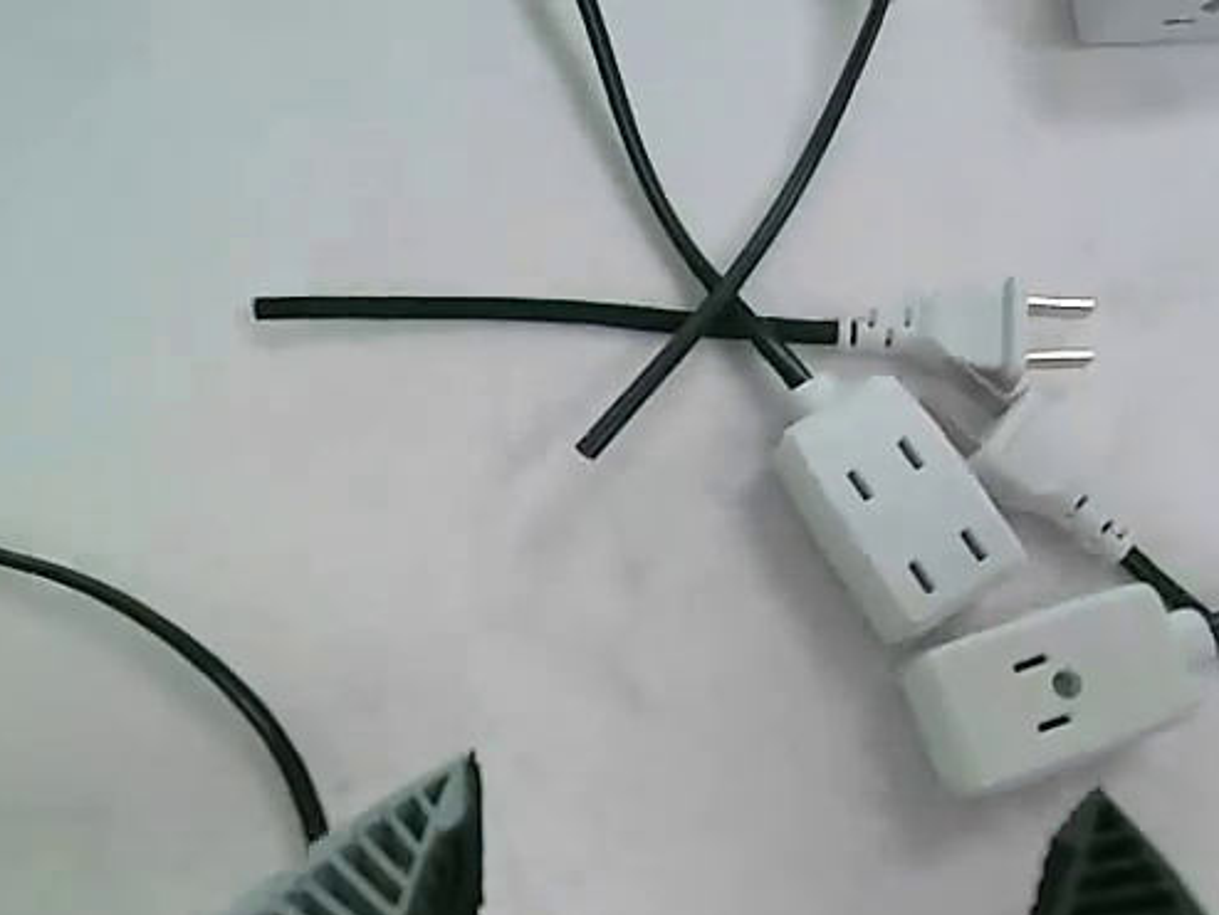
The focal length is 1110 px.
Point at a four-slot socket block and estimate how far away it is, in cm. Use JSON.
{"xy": [898, 503], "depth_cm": 21.9}
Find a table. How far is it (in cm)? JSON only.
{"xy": [55, 201], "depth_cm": 26.6}
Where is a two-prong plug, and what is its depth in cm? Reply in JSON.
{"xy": [968, 325], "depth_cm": 23.4}
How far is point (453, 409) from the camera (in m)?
0.25
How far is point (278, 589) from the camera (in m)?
0.24
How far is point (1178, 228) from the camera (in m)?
0.25
